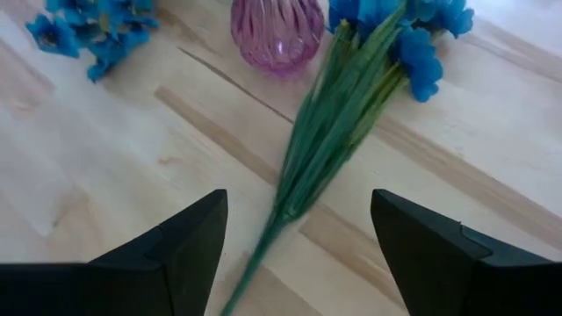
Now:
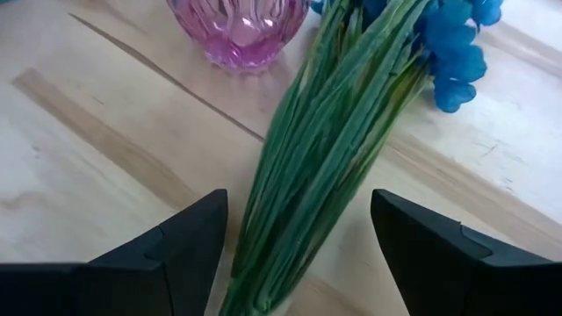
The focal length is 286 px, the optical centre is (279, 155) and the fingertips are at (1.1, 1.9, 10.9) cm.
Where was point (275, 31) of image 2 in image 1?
[299, 58]
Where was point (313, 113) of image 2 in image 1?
[320, 111]
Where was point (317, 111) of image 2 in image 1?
[322, 109]
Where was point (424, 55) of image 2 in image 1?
[402, 64]
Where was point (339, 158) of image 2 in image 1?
[335, 138]
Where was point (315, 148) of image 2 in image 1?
[323, 131]
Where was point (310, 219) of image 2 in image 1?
[316, 171]
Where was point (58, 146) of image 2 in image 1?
[182, 131]
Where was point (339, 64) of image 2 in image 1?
[339, 77]
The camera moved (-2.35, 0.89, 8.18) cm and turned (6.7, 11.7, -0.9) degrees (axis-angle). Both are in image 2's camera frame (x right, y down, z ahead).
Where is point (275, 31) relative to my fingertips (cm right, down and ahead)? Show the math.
In image 1: (299, 58)
Lens distortion: small
Corrected for the turn = (299, 58) rotated by (-6.7, -11.7, 0.9) degrees = (242, 94)
Shift in y = 94 − 31 = 63 px
Pixels from centre = 94 − 155 = -61 px
Depth = (focal length × move down − pixels from centre × move ahead) ÷ shift = (286 × 0.89 − (-61) × 8.18) ÷ 63 = (254.54 − (-498.98)) ÷ 63 = 753.52 ÷ 63 = 12.0 cm
Right of the camera = (x − centre x) × depth ÷ focal length = (275 − 279) × 12.0 ÷ 286 = -0.2 cm
Down from the camera = (y − centre y) × depth ÷ focal length = (31 − 155) × 12.0 ÷ 286 = -5.2 cm
Offset = (right, down, depth) − fingertips = (-0.2, -5.2, 12.0) − (1.1, 1.9, 10.9) = (-1.3, -7.1, 1.1) cm
If I closed now, would that point be between the fingertips? no
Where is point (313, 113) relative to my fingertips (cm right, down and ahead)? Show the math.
In image 1: (320, 111)
Lens distortion: small
Corrected for the turn = (320, 111) rotated by (-6.7, -11.7, 0.9) degrees = (262, 145)
Shift in x = 262 − 313 = -51 px
Pixels from centre = 262 − 279 = -17 px
Depth = (focal length × move right − pixels from centre × move ahead) ÷ shift = (286 × (-2.35) − (-17) × 8.18) ÷ (-51) = (-672.1 − (-139.06)) ÷ (-51) = -533.04 ÷ (-51) = 10.5 cm
Right of the camera = (x − centre x) × depth ÷ focal length = (313 − 279) × 10.5 ÷ 286 = 1.2 cm
Down from the camera = (y − centre y) × depth ÷ focal length = (113 − 155) × 10.5 ÷ 286 = -1.5 cm
Offset = (right, down, depth) − fingertips = (1.2, -1.5, 10.5) − (1.1, 1.9, 10.9) = (0.1, -3.4, -0.4) cm
If I closed now, would that point be between the fingertips? no
